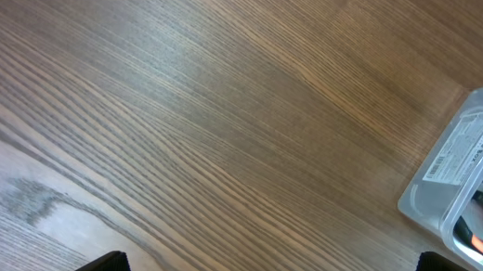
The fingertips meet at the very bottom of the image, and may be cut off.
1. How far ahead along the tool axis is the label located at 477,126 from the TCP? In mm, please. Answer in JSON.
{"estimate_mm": 187}
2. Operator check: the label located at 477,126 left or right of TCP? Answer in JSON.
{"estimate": "right"}
